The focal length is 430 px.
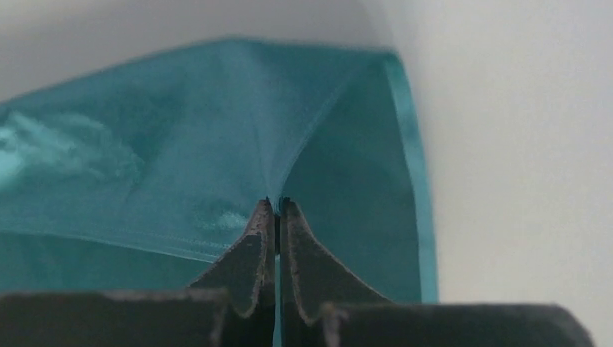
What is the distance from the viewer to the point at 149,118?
269mm

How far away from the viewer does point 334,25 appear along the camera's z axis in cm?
22.9

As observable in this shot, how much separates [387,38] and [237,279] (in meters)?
0.17

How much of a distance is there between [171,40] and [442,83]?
0.542 feet

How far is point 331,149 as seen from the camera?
23.9 cm

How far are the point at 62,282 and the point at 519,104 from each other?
13.63 inches

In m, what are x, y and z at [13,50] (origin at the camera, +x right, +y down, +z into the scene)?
(-0.228, -0.096, 0.317)

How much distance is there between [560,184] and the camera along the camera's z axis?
20.9 cm

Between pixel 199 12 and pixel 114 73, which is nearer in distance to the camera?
pixel 199 12

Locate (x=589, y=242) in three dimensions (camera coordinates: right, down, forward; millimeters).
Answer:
(133, 32, 211)

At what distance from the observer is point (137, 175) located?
0.28 metres

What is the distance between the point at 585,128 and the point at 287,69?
14.4 cm

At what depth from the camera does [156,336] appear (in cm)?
3.1

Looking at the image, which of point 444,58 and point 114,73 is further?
point 114,73

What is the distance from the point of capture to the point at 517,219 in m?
0.22

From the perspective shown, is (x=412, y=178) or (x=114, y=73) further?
(x=114, y=73)

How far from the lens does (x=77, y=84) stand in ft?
0.94

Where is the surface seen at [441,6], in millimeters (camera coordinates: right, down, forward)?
(65, -81, 209)

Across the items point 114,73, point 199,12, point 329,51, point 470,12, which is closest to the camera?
point 470,12

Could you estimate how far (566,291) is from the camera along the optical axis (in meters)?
0.22

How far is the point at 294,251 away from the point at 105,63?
25.1cm

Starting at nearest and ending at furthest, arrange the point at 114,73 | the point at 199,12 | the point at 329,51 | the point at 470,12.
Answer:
the point at 470,12 < the point at 329,51 < the point at 199,12 < the point at 114,73
